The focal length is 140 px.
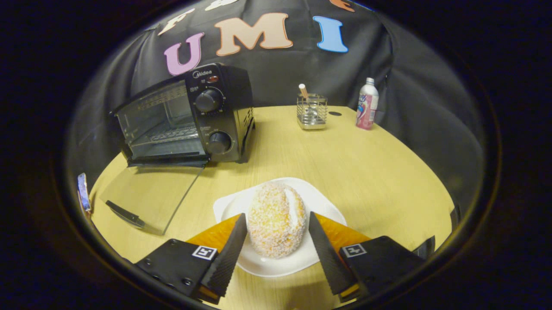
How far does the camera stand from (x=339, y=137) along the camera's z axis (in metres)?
0.353

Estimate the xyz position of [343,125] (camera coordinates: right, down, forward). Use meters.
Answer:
(0.213, -0.135, 0.424)

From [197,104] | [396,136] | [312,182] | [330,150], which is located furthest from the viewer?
[396,136]

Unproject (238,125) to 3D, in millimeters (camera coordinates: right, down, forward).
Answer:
(-68, -67, 218)

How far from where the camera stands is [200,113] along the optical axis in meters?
0.177

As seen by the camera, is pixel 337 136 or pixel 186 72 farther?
pixel 337 136

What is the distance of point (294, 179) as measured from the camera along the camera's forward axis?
0.209 metres

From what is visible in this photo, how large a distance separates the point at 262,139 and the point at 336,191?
0.736 feet

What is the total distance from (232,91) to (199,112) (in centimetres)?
6.1

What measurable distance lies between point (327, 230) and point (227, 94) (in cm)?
21.6

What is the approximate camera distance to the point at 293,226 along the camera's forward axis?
11.7 centimetres

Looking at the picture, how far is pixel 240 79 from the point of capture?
0.223 m

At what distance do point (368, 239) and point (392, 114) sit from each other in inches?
36.99

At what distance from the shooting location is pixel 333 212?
15.5 cm

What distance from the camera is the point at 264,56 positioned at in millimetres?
475

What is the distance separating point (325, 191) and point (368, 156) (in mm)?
164

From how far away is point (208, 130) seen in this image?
0.651 feet

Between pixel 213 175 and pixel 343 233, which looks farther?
pixel 213 175

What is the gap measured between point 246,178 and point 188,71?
0.224m

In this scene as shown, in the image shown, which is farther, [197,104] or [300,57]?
[300,57]

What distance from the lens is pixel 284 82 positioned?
57.7 centimetres

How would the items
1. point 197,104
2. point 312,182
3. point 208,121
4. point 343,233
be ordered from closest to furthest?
1. point 343,233
2. point 197,104
3. point 208,121
4. point 312,182

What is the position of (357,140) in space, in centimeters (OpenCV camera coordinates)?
(21.2, -6.4, 34.1)
